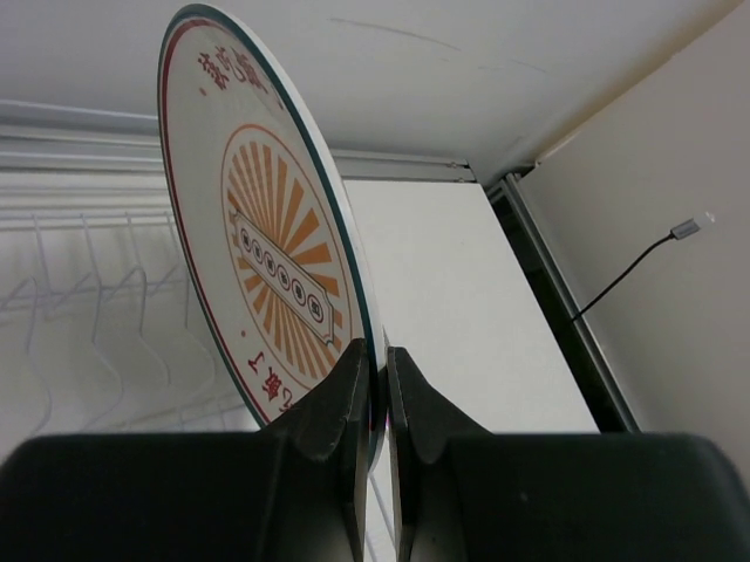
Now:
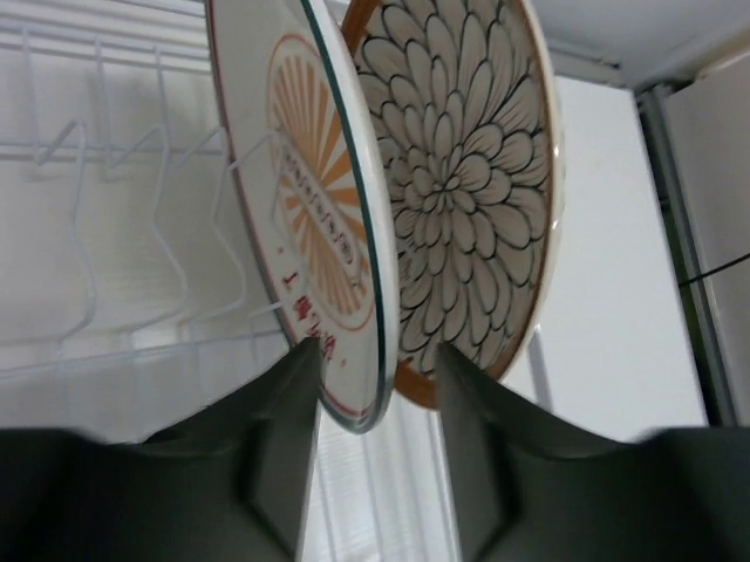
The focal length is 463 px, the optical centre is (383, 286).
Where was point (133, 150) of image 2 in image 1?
[74, 292]
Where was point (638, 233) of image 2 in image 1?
[507, 291]
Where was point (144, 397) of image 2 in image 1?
hidden
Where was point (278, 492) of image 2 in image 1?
on the gripper
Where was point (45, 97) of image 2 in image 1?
out of view
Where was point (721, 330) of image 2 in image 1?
[606, 359]
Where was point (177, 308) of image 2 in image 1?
[121, 411]
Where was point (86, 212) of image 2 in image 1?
[38, 346]
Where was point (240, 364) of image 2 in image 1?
hidden
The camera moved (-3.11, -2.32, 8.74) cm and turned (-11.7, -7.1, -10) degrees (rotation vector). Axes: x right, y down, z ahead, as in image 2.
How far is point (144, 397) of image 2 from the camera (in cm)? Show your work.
In image 1: hidden, so can't triangulate
Estimated depth ≈ 24.9 cm
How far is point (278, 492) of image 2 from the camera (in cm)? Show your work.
In image 1: it moves with the camera, so can't triangulate
Estimated depth ≈ 9.4 cm
